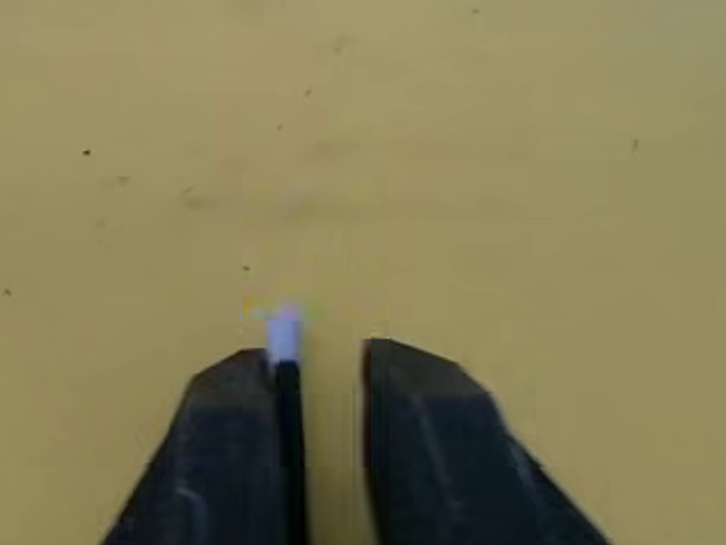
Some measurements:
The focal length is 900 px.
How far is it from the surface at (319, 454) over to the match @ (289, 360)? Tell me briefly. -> About 0.013 meters, straight-line.
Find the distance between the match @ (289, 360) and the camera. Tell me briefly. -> Depth: 0.107 meters.
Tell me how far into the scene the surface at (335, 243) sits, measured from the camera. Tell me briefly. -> Close to 0.127 meters.
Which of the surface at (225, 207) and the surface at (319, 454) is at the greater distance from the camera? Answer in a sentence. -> It would be the surface at (225, 207).
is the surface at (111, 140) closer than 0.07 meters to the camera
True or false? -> False.
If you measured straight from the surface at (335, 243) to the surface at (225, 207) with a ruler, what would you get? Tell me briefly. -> About 0.017 meters, straight-line.
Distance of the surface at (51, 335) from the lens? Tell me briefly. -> Maybe 0.109 meters.
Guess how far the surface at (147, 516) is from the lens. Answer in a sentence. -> The camera is 0.068 meters from the surface at (147, 516).
